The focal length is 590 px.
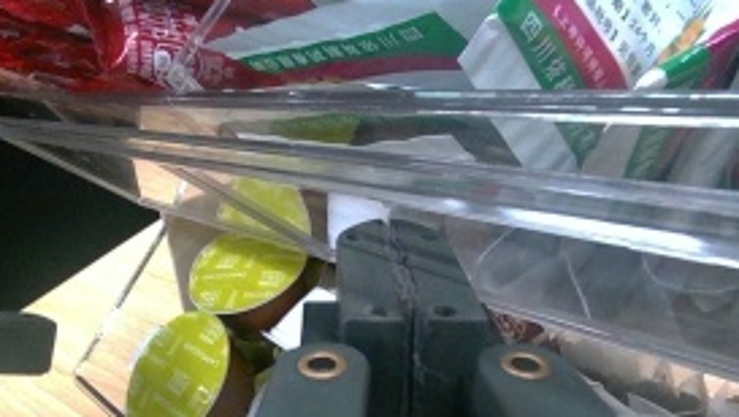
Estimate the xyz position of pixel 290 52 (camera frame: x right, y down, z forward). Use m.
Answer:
(-0.017, -0.034, 0.130)

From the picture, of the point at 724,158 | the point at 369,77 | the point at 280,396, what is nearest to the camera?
the point at 280,396

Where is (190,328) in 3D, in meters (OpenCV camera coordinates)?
(-0.070, 0.047, 0.226)

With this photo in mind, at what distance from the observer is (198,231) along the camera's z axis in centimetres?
28.0

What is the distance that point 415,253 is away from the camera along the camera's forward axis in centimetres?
10.1

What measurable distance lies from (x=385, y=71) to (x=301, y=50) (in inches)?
0.75

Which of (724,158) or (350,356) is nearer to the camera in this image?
(350,356)

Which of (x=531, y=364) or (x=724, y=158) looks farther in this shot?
(x=724, y=158)

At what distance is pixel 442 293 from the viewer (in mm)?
85

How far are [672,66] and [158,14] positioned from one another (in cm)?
11.0

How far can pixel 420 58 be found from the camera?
11.8 centimetres

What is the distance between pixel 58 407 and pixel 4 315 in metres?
0.170

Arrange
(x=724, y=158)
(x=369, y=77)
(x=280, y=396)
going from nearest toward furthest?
1. (x=280, y=396)
2. (x=724, y=158)
3. (x=369, y=77)

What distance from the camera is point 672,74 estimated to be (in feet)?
0.247

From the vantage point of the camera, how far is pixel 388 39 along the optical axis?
0.377 ft

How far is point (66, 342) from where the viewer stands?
1.381 ft

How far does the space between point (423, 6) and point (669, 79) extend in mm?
45

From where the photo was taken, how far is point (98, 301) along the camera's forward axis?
0.461 metres

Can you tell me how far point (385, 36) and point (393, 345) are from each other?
62 millimetres

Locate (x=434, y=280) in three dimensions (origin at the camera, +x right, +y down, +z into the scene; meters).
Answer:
(0.010, 0.011, 0.089)

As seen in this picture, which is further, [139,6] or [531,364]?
[139,6]

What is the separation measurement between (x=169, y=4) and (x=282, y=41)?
1.36 inches

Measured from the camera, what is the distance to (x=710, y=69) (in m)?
0.078
